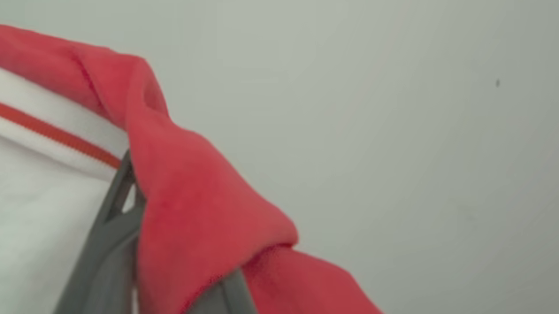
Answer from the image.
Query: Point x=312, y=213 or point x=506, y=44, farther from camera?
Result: point x=312, y=213
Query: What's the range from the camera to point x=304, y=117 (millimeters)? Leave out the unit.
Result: 585
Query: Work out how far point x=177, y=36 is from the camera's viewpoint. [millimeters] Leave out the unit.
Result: 577
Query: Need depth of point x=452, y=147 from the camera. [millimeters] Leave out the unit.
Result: 569
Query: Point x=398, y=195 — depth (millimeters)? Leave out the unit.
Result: 596
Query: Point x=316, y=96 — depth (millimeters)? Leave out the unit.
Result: 575
